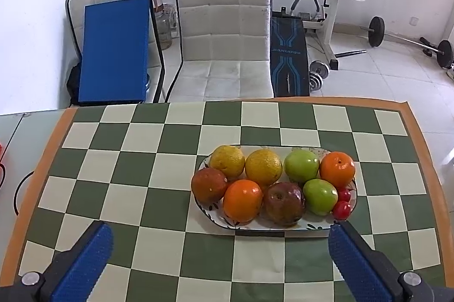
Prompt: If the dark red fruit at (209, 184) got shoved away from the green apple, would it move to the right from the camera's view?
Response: no

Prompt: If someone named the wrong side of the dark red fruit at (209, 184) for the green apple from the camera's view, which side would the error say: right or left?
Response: left

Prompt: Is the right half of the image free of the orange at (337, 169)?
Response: no

